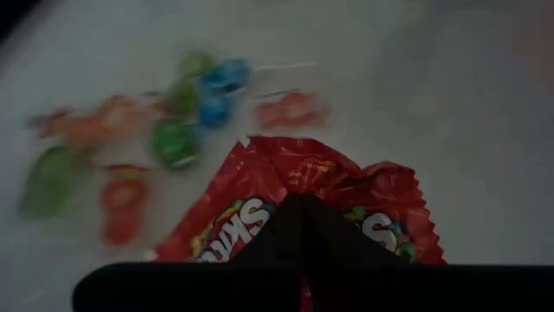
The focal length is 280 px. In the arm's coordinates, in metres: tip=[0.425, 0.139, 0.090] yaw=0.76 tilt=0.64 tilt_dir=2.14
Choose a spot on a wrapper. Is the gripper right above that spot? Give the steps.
Wrapper: at (298, 187)
Where the gripper would land: (277, 221)
Error right in the picture: about -0.003 m
Error up in the picture: about 0.008 m
Picture right, in the arm's axes = (cos(yaw), sin(yaw)) = (cos(0.76), sin(0.76)) = (0.725, 0.689)
Picture up, in the arm's axes = (-sin(yaw), cos(yaw)) = (-0.689, 0.725)
Move = error right * picture right + error up * picture up = -0.003 * (0.725, 0.689) + 0.008 * (-0.689, 0.725) = (-0.008, 0.004) m
Goal = tip + move = (0.425, 0.139) + (-0.008, 0.004) = (0.417, 0.143) m
Distance to move = sqrt((-0.008)^2 + 0.004^2) = 0.009 m
Lined up (within 0.02 m)? 0.009 < 0.02, so yes
